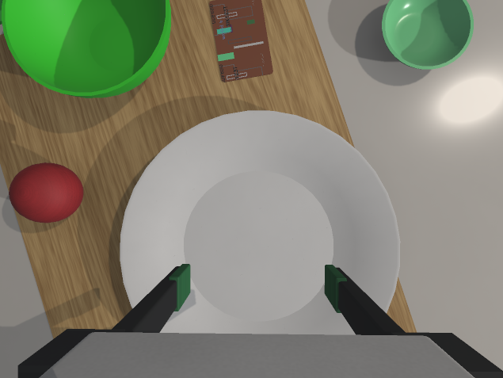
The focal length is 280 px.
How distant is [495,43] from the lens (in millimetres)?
281

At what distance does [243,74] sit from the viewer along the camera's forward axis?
0.288 m

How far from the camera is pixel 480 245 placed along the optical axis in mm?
279

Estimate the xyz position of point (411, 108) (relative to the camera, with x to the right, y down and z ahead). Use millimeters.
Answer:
(162, -82, 283)

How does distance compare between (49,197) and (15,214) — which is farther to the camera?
(15,214)

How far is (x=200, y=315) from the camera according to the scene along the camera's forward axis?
0.279 metres

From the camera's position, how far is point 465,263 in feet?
0.916

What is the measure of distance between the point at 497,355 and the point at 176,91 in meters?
0.418

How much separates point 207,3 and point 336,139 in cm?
19.6

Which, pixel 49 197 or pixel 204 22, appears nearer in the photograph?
pixel 49 197

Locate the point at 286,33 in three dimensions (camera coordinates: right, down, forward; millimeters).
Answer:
(37, -161, 288)

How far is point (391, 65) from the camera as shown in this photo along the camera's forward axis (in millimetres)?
284

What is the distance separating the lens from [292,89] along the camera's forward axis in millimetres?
287

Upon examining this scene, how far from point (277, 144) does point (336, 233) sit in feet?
0.347

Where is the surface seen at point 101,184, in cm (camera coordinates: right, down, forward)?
(-15.7, -0.5, 29.3)

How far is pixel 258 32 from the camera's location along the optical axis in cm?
28.8

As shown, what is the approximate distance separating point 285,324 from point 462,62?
1.045 ft

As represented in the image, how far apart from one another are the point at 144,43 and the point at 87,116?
0.097m

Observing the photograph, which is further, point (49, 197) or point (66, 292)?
point (66, 292)

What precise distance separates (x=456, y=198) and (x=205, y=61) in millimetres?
290

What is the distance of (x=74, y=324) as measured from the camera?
0.957 feet
